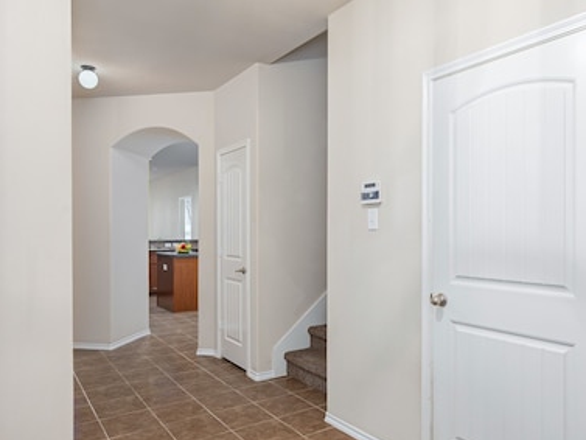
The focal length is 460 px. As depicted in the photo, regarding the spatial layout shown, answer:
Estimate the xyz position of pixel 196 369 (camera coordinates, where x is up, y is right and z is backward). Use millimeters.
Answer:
(-1367, -871, -4255)

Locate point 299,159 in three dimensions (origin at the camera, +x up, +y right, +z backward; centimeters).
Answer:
(53, 6, -411)

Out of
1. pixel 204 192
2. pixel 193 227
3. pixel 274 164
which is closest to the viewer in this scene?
pixel 274 164

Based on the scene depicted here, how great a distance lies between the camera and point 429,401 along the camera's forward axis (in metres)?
2.26

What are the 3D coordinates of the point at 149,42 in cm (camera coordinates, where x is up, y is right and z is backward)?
(132, -106, -355)

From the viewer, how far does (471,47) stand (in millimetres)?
2109

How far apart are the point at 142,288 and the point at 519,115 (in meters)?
4.65

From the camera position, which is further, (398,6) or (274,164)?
(274,164)

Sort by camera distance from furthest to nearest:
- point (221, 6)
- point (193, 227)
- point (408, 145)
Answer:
point (193, 227)
point (221, 6)
point (408, 145)

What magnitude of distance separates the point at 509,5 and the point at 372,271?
149cm

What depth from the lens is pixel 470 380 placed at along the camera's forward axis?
6.82 ft

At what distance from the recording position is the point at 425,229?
7.52 ft

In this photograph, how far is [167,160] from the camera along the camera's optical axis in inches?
363

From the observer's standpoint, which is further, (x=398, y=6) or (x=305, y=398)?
(x=305, y=398)

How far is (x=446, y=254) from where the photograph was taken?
2192 millimetres

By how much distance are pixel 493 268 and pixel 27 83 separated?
2.07 meters

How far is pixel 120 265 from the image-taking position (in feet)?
16.9

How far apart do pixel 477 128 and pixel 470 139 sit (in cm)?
6

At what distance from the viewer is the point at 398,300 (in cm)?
247

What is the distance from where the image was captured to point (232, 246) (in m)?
4.39

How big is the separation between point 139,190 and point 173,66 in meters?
1.85

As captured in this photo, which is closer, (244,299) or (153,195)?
(244,299)

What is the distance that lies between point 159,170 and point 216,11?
7909 millimetres
